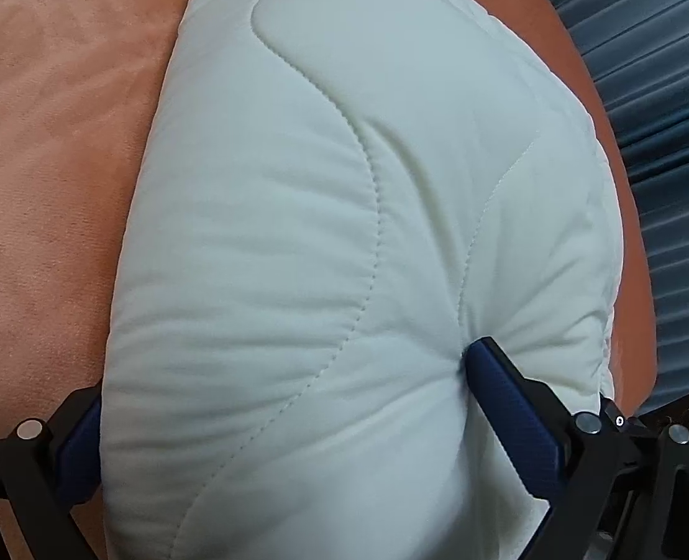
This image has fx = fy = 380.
> Guess how far the surface at (558, 286) is from the lens. A rough figure will do.
Estimated at 12 centimeters.
> Guess how far the surface at (391, 115) is from the lens. A rough figure will do.
Estimated at 10 centimeters.
> Guess how far the surface at (618, 161) is from the lens. A rough figure will do.
Estimated at 73 centimeters.
> Guess how far the surface at (432, 363) is from the lens. A rough figure will do.
Estimated at 10 centimeters.
> Guess how far the surface at (305, 291) is from the lens. A rough figure will do.
Estimated at 9 centimeters.
> Guess how far the surface at (107, 133) is from the lens. A rough figure will do.
Estimated at 11 centimeters.
> quick q: the surface at (340, 516) under 20 centimeters from the cam?
Yes
